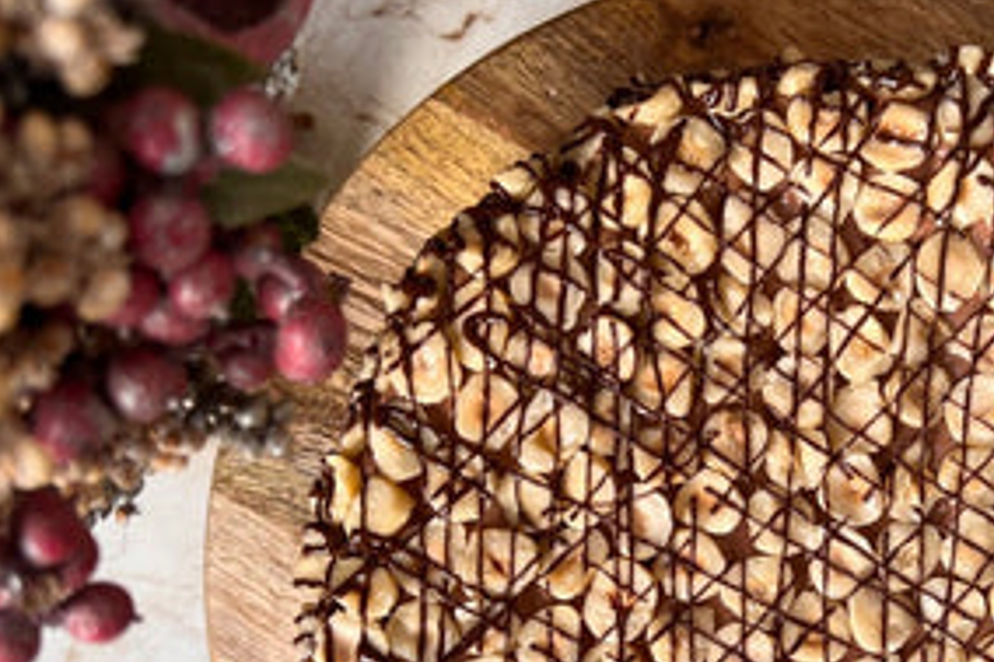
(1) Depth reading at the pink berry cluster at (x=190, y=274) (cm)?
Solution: 44.1 cm
